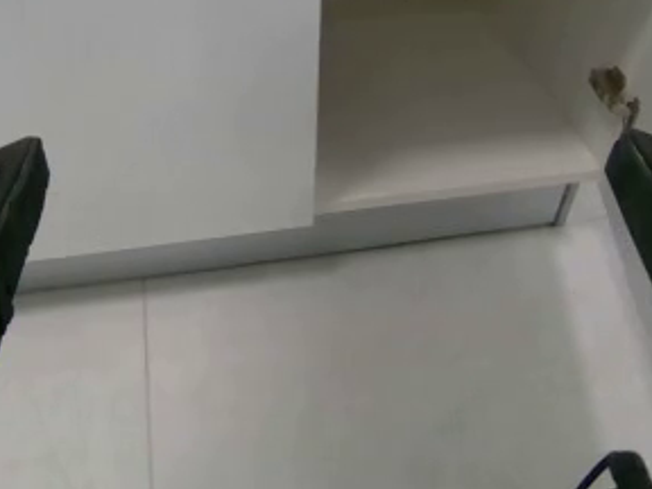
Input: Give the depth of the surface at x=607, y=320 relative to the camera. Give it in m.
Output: approx. 0.918 m
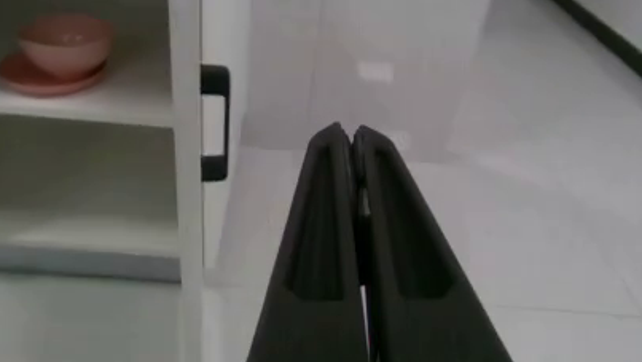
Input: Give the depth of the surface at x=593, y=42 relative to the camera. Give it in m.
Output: approx. 2.152 m
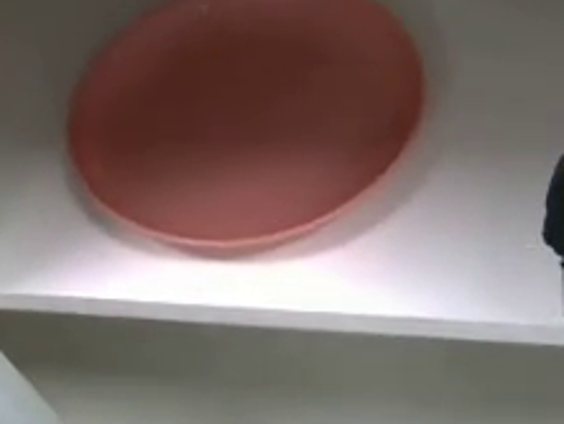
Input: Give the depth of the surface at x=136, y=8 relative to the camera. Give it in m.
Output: approx. 0.431 m
